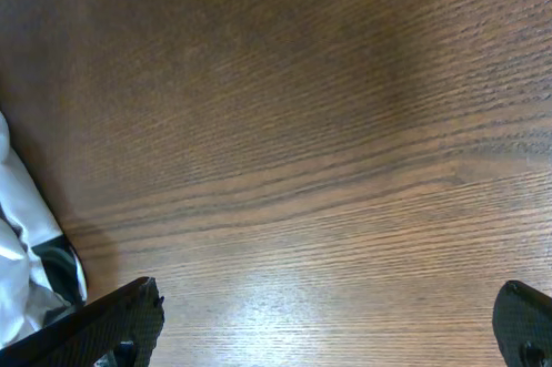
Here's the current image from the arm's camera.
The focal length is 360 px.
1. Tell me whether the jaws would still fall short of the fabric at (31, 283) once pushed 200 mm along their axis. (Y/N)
N
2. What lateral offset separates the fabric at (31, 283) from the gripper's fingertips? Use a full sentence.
I need to move sideways to line up with the fabric at (31, 283), and the move is 218 mm to the left.
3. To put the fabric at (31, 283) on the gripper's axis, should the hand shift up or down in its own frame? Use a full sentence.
In the tool frame, the vertical direction toward the fabric at (31, 283) is down.
